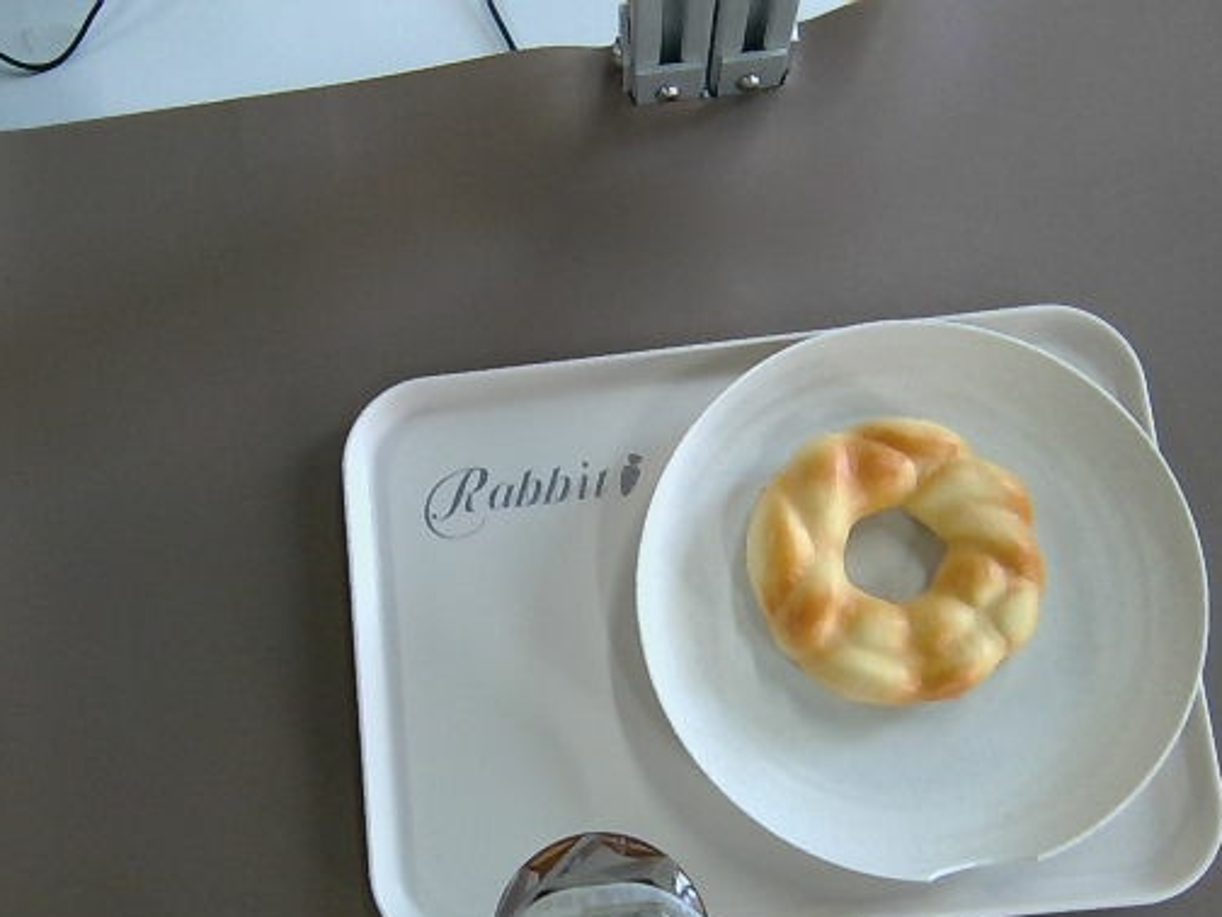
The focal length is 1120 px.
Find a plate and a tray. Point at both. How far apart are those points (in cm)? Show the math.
Plate: pixel (1000, 775), depth ~ 40.9 cm
Tray: pixel (498, 486), depth ~ 44.7 cm
Gap across the image ~ 21.4 cm
Depth gap = 44.7 - 40.9 = 3.8 cm
Total distance = sqrt(gap across the image**2 + depth gap**2) = sqrt(21.4**2 + 3.8**2) = 21.7 cm
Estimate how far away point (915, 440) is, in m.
0.410
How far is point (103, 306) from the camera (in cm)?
47.4
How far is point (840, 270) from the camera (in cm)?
45.0
